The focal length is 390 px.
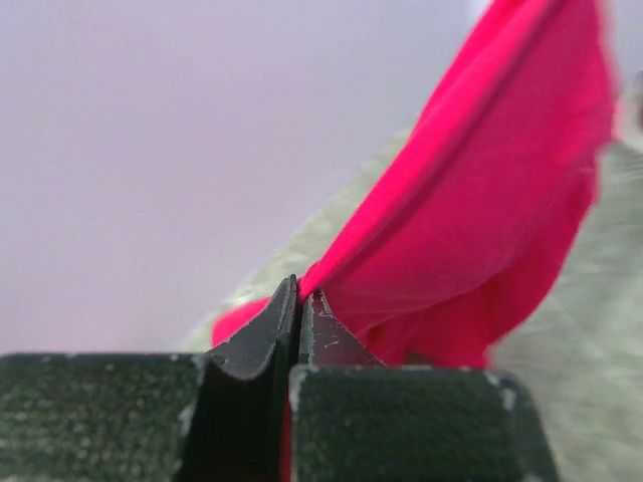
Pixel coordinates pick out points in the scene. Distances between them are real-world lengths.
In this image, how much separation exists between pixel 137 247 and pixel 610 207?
65.7 centimetres

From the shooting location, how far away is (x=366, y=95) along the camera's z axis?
69.2 centimetres

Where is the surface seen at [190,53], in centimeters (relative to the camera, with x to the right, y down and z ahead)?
(-15.6, -22.9, 47.1)

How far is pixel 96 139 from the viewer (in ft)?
1.46

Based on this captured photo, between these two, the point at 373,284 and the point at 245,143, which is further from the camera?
the point at 245,143

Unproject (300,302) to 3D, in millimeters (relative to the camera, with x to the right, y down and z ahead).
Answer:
(-6, 18, 122)

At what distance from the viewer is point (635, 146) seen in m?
0.48

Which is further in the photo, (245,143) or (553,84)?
(245,143)

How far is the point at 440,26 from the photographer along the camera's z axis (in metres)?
0.74

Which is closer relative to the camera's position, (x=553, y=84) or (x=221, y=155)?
(x=553, y=84)

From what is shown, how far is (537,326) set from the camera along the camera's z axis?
0.48m

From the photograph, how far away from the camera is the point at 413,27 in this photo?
0.69 m

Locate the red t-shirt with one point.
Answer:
(483, 221)

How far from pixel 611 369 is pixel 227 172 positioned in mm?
538

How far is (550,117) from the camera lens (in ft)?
0.71

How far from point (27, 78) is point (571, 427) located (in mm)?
657

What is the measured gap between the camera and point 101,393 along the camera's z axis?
0.03 m

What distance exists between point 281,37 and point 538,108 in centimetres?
42.7
